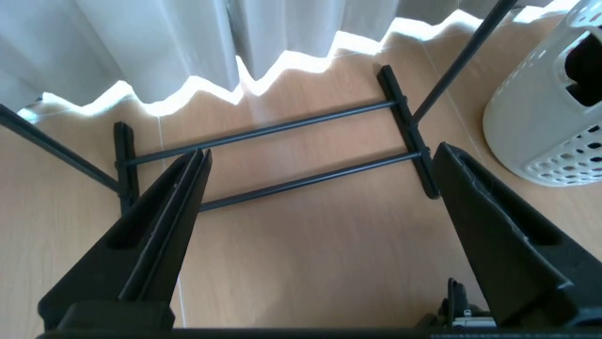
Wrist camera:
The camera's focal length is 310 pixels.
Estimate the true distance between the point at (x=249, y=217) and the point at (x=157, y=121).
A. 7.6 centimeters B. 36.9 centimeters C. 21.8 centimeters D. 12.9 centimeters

B

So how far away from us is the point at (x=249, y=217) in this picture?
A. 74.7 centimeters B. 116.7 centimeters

A

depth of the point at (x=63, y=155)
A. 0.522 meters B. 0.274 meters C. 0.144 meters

A

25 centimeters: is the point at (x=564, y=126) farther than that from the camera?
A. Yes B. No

A

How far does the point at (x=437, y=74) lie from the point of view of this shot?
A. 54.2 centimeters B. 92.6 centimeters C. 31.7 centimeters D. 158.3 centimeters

B

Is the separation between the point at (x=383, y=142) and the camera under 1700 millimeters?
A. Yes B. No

A

